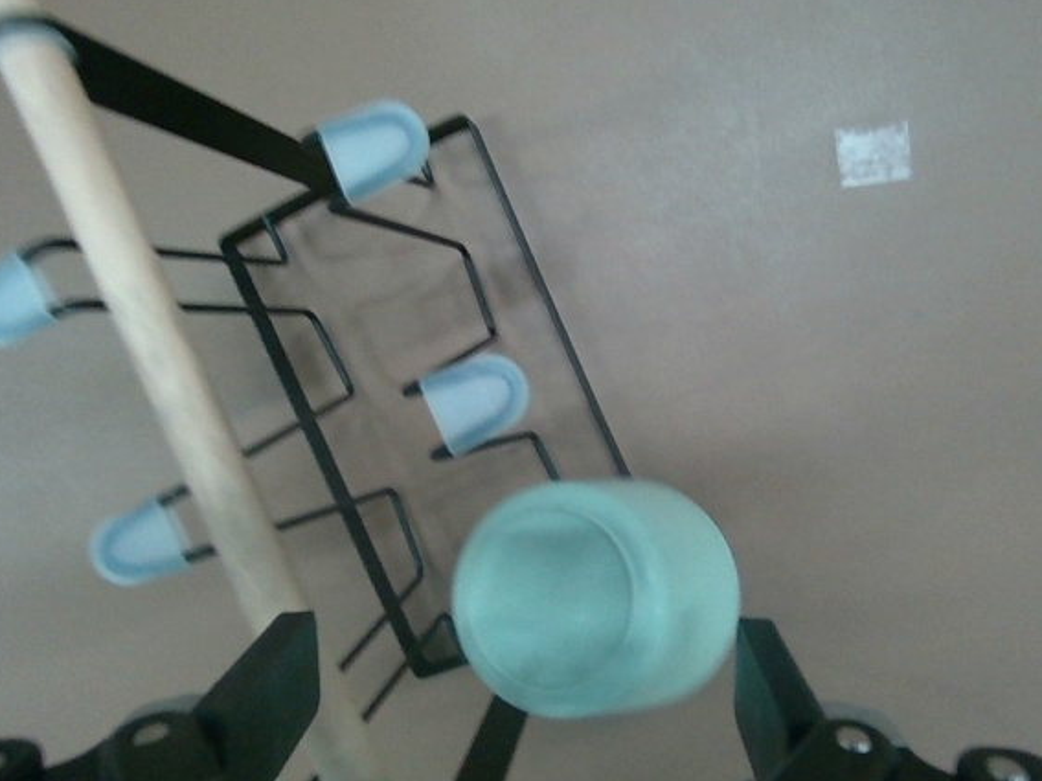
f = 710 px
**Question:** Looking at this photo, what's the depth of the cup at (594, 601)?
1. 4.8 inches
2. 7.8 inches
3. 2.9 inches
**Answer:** 2

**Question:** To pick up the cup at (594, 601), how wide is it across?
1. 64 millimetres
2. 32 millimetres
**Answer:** 1

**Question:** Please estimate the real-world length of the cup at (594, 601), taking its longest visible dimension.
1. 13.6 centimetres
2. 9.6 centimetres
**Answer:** 2

